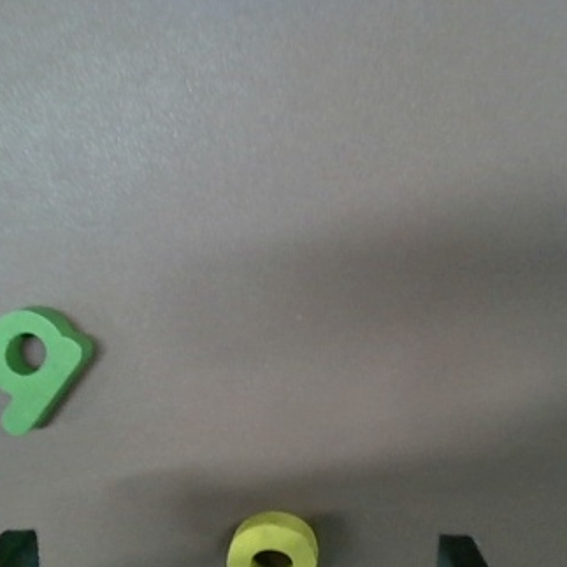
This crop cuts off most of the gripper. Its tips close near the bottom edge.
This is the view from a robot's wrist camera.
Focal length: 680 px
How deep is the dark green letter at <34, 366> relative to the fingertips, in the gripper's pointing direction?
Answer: 2.8cm.
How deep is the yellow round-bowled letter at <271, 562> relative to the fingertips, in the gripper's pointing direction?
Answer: 2.5cm.
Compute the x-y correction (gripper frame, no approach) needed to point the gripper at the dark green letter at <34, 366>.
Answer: Left by 5.9cm, then up by 4.0cm.
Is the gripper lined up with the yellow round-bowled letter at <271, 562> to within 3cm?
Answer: Yep.
